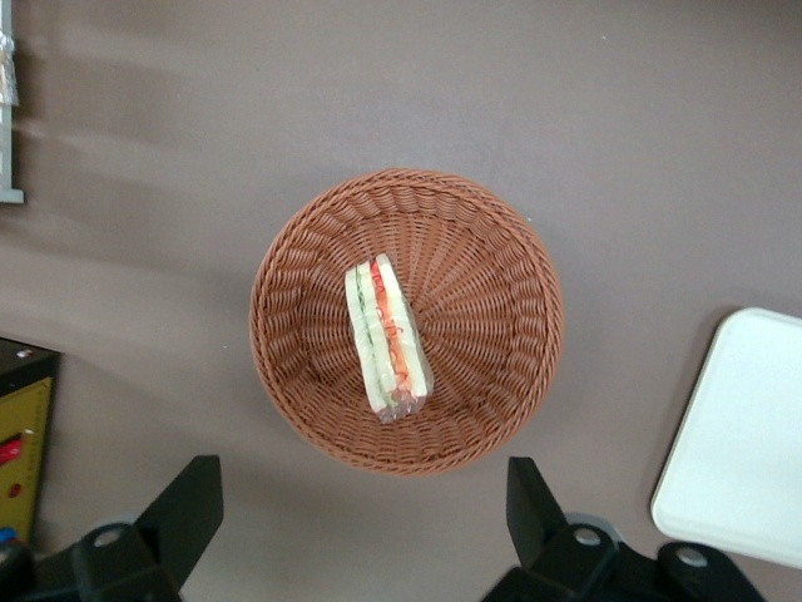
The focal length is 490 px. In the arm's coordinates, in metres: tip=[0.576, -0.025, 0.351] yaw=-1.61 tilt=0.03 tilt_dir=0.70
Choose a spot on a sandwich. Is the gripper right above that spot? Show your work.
Sandwich: at (387, 335)
Spot straight below the gripper: (394, 324)
Gap right in the picture ≈ -0.006 m
Gap up in the picture ≈ -0.008 m
Picture right, in the arm's axes = (cos(yaw), sin(yaw)) = (cos(-1.61), sin(-1.61)) = (-0.039, -0.999)
Picture up, in the arm's axes = (-sin(yaw), cos(yaw)) = (0.999, -0.039)
Move = gap right · picture right + gap up · picture up = -0.006 · (-0.039, -0.999) + (-0.008) · (0.999, -0.039) = (-0.008, 0.006) m
Goal = tip + move = (0.576, -0.025) + (-0.008, 0.006) = (0.568, -0.019) m
Distance to move = √((-0.008)² + 0.006²) = 0.010 m
Lined up (within 0.02 m)? 0.010 < 0.02, so yes
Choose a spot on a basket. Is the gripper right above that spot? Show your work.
Basket: at (501, 250)
Spot straight below the gripper: (394, 324)
Gap right in the picture ≈ 0.103 m
Gap up in the picture ≈ 0.062 m
Picture right, in the arm's axes = (cos(yaw), sin(yaw)) = (cos(-1.61), sin(-1.61)) = (-0.039, -0.999)
Picture up, in the arm's axes = (-sin(yaw), cos(yaw)) = (0.999, -0.039)
Move = gap right · picture right + gap up · picture up = 0.103 · (-0.039, -0.999) + 0.062 · (0.999, -0.039) = (0.058, -0.105) m
Goal = tip + move = (0.576, -0.025) + (0.058, -0.105) = (0.634, -0.130) m
Distance to move = √(0.058² + (-0.105)²) = 0.120 m
Lined up (within 0.02 m)? 0.120 ≥ 0.02, so no
